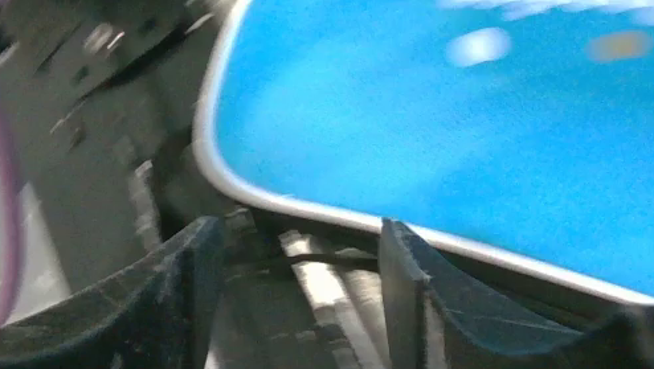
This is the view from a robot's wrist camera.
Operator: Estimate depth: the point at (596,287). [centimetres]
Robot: ~15.9 cm
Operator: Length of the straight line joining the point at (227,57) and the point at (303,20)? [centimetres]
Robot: ~3.2 cm
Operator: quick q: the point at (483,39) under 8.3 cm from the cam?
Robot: no
